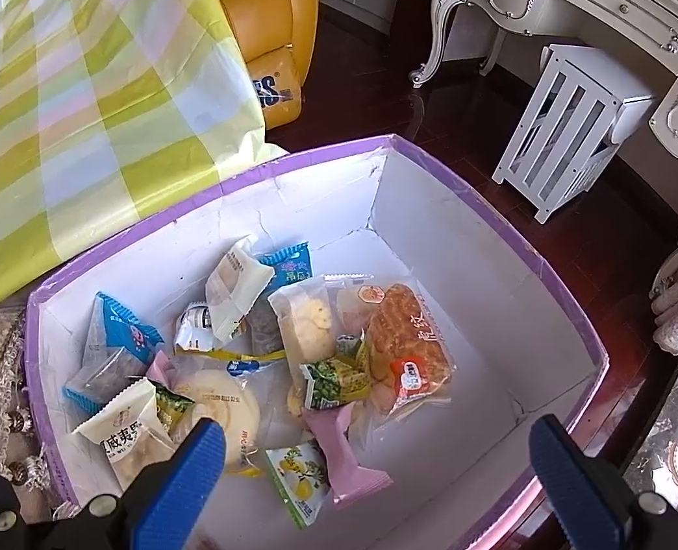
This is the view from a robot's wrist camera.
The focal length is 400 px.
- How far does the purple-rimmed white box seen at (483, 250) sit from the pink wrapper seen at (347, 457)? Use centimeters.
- roughly 18.1 centimeters
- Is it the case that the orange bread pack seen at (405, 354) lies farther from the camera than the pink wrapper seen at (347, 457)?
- yes
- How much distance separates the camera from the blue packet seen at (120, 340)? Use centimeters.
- roughly 24.6 centimeters
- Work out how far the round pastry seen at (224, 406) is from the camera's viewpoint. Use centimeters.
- roughly 24.4 centimeters
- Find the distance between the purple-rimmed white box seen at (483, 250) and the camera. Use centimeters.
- roughly 29.2 centimeters
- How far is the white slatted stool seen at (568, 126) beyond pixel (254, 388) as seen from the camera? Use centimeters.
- roughly 59.8 centimeters
